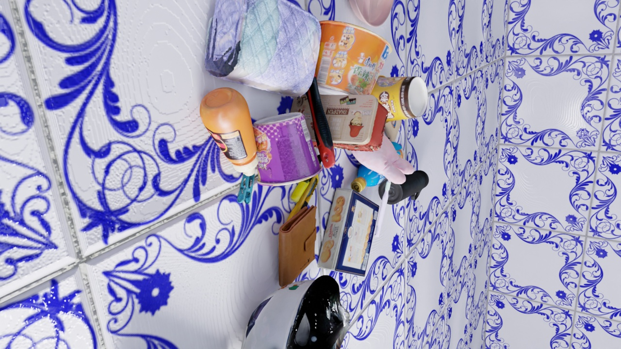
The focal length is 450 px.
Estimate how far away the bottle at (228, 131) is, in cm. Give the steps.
Endpoints: (227, 87), (248, 176)
Real span ≈ 13.4 cm
Apparent span = √((248 - 227)² + (176 - 87)²) = 91 px
Depth = focal length · real span / apparent span = 450 · 13.4 / 91 = 66.3 cm
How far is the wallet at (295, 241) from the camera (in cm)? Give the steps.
Endpoints: (314, 206), (281, 286)
Real span ≈ 16.4 cm
Apparent span = √((314 - 281)² + (286 - 206)²) = 87 px
Depth = focal length · real span / apparent span = 450 · 16.4 / 87 = 84.8 cm
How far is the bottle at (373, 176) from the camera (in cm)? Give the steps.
Endpoints: (350, 187), (402, 149)
Real span ≈ 15.5 cm
Apparent span = √((402 - 350)² + (187 - 149)²) = 64 px
Depth = focal length · real span / apparent span = 450 · 15.5 / 64 = 109.0 cm
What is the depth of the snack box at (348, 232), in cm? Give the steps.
Endpoints: (358, 192), (341, 272)
Real span ≈ 18.8 cm
Apparent span = √((358 - 341)² + (272 - 192)²) = 82 px
Depth = focal length · real span / apparent span = 450 · 18.8 / 82 = 103.2 cm
